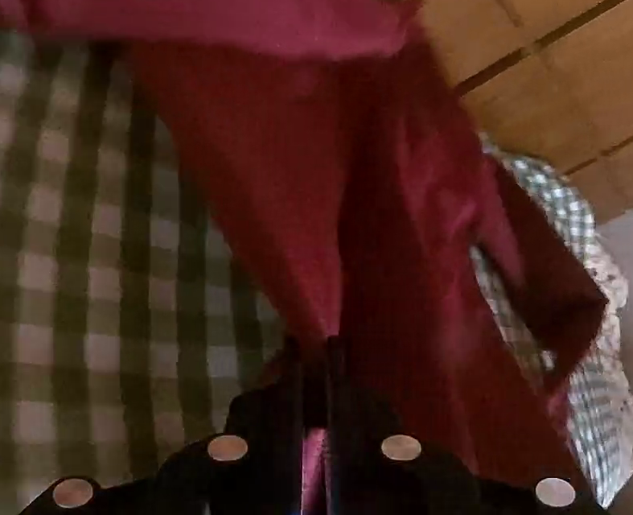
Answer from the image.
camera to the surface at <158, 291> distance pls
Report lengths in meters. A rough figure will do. Approx. 0.19 m.
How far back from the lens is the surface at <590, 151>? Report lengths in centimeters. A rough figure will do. Approx. 82 cm.
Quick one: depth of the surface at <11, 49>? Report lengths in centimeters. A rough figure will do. Approx. 17 cm.
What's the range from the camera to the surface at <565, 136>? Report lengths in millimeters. Approx. 772 mm.
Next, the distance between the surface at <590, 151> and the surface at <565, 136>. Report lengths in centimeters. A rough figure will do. Approx. 10 cm.
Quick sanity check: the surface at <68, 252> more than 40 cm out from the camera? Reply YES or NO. NO.
